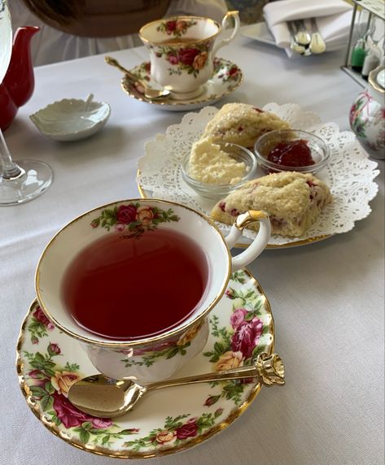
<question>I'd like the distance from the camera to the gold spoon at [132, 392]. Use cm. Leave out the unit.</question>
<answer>37.4</answer>
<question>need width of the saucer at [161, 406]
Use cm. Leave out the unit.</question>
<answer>13.3</answer>
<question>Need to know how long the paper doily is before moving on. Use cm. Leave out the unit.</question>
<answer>18.8</answer>
